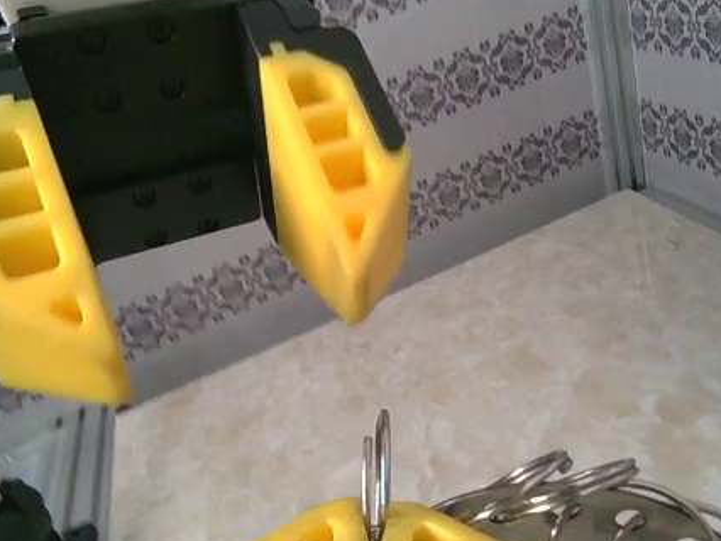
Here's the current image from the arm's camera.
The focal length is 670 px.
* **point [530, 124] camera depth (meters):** 0.849
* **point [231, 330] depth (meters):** 0.845
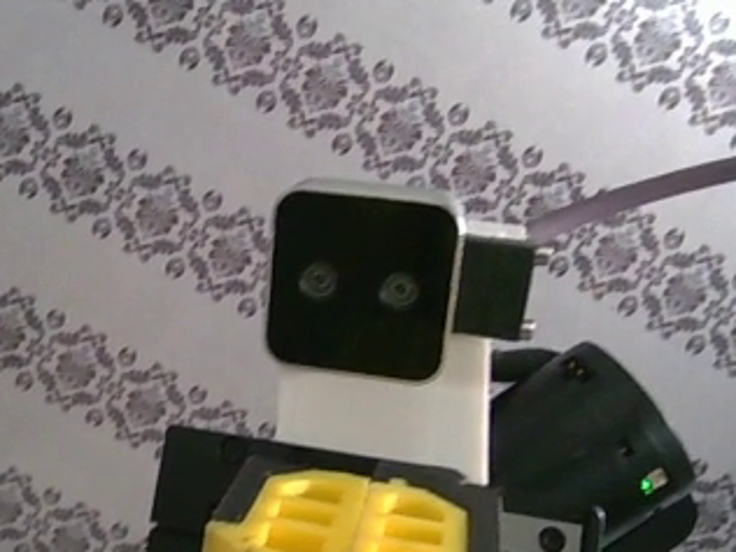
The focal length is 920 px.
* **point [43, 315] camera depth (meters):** 0.654
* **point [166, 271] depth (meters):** 0.655
